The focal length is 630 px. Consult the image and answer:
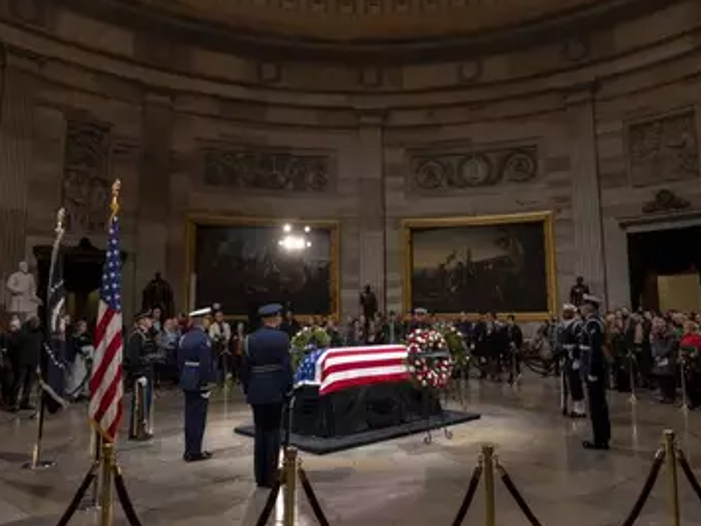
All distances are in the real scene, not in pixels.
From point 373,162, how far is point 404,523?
1617 cm

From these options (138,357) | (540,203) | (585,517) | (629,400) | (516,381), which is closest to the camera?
(585,517)

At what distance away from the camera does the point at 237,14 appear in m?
19.8

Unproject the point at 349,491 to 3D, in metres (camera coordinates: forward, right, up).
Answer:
(6.66, 0.00, -2.38)

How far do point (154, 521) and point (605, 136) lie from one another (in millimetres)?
16464

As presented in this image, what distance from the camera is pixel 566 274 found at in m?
18.5

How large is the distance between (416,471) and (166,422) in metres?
5.23

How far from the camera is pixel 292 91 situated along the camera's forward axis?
20.7m

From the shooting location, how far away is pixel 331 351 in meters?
9.06

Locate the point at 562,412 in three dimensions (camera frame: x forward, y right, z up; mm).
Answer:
(11095, 3776, -2647)

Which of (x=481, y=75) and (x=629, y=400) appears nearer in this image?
(x=629, y=400)

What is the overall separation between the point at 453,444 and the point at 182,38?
51.2 ft

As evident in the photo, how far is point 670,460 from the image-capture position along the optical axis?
4.26 meters

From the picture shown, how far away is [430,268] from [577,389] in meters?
9.73

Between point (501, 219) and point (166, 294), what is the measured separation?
10.2 m

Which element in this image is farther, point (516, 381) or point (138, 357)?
point (516, 381)

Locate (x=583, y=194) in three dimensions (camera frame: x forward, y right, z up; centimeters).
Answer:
(1832, 697, 206)

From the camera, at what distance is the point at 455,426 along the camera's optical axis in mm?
10084

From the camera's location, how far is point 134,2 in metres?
17.8

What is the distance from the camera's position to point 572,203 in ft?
61.1

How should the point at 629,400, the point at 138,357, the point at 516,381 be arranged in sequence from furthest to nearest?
the point at 516,381, the point at 629,400, the point at 138,357

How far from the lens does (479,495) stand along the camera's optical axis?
6.37m

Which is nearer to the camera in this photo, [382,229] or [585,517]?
[585,517]
